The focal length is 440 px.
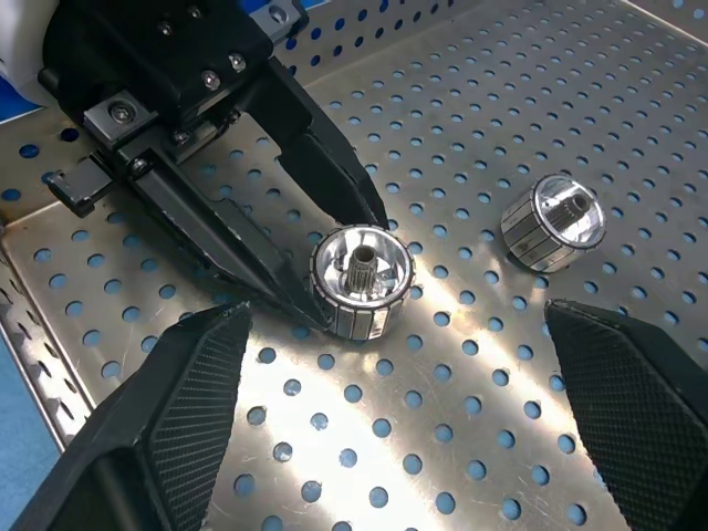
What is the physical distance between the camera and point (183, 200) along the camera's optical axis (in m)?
0.13

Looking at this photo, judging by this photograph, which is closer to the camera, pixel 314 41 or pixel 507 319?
pixel 507 319

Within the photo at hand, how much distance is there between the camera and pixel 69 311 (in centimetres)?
16.8

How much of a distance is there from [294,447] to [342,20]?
0.21 m

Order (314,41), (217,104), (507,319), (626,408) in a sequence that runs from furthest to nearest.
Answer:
(314,41) → (507,319) → (217,104) → (626,408)

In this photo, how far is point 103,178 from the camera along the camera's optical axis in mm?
133

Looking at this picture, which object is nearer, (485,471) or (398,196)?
(485,471)

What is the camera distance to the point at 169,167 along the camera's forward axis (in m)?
0.13

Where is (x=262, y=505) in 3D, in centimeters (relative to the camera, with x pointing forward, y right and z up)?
(14.5, -2.9, -7.9)

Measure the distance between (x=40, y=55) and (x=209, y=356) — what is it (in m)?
0.11

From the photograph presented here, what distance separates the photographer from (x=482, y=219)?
211 mm

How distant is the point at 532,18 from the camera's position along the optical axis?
0.30 metres

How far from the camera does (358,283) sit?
15.0 cm

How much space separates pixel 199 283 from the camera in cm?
17.8

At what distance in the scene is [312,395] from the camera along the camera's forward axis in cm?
16.3

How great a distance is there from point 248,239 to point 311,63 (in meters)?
0.14

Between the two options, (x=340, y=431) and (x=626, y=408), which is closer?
(x=626, y=408)

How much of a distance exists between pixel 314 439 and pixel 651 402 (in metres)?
0.11

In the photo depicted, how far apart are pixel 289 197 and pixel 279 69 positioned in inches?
2.53

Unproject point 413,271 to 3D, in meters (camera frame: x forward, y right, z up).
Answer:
(0.157, 0.023, -0.002)

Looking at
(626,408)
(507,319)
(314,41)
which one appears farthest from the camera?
(314,41)

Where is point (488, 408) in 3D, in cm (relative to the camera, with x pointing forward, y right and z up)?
(16.8, 5.3, -5.5)

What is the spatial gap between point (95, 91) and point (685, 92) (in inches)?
13.11
